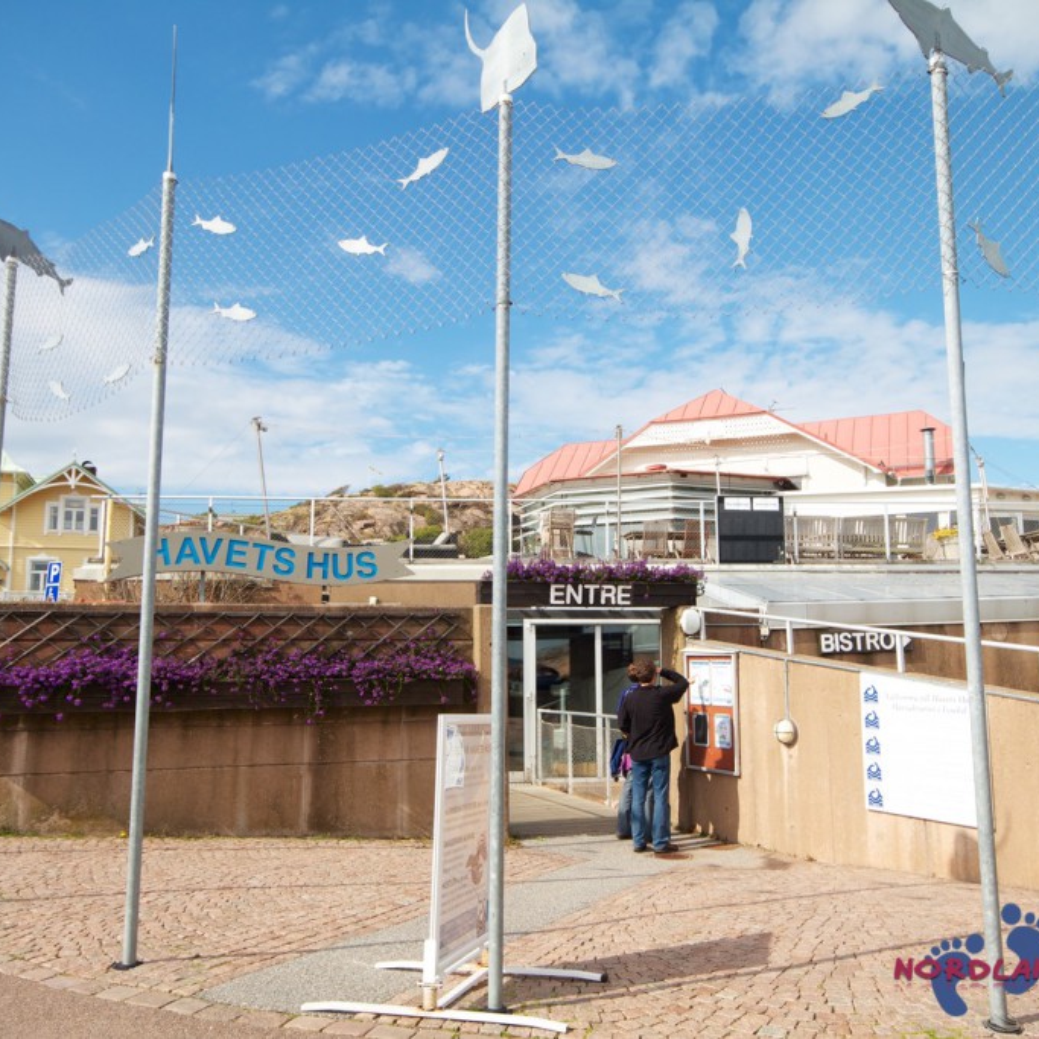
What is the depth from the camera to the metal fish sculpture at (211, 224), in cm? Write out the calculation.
Opposite edges: (195, 217), (235, 232)
Physical size parallel to the image plane: about 28.6 cm
Apparent size = sqrt((235 - 195)^2 + (232 - 217)^2) = 43 px
Focal length: about 1020 px
Distance = focal length * physical size / apparent size = 1020 * 28.6 / 43 = 678.4 cm
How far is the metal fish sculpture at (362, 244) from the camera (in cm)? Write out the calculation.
Opposite edges: (338, 247), (387, 245)
Physical size parallel to the image plane: about 30.7 cm
Apparent size = sqrt((387 - 338)^2 + (247 - 245)^2) = 49 px
Distance = focal length * physical size / apparent size = 1020 * 30.7 / 49 = 639.1 cm
